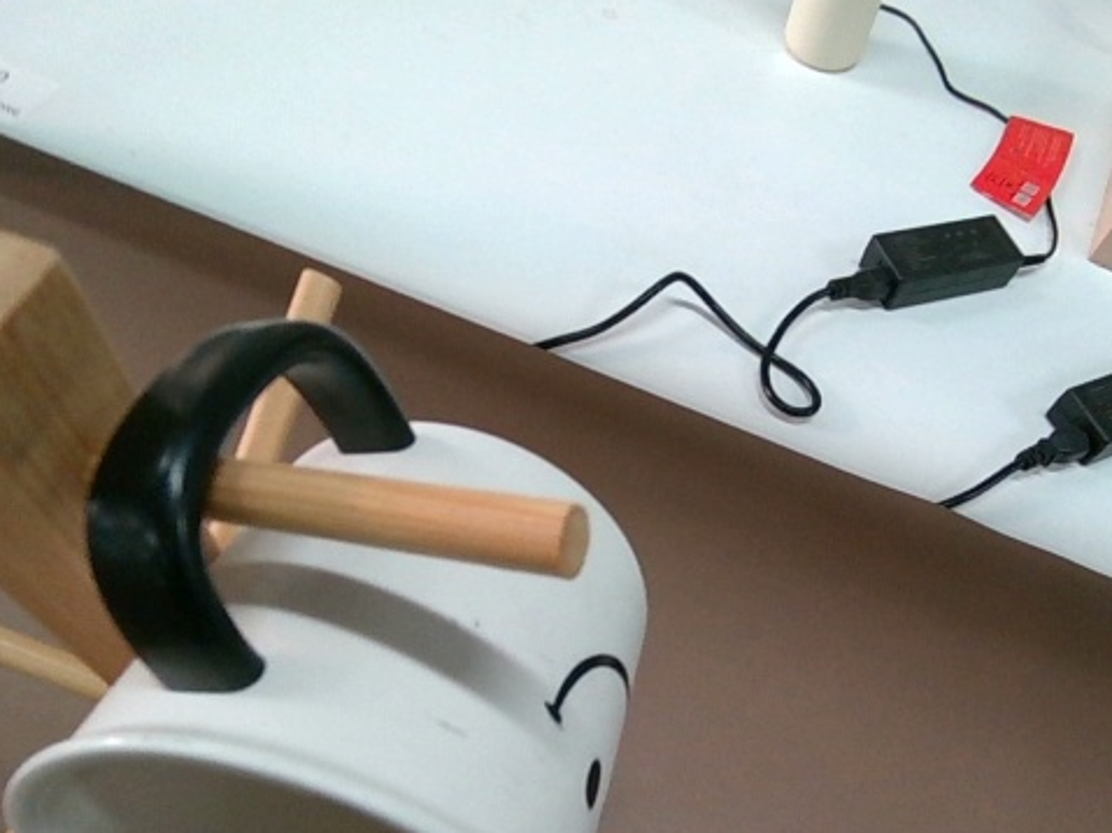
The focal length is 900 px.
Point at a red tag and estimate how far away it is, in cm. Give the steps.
Position in the image: (1020, 175)
Opposite edges: (999, 146), (1056, 181)
Size in the image = √((1056 − 999)² + (181 − 146)²) = 67 px
Real size ≈ 5.4 cm
Distance from the camera = focal length × real size / size in the image = 900 × 5.4 / 67 = 72.5 cm
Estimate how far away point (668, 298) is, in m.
0.596
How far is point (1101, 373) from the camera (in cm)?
63.1
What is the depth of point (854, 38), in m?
0.729
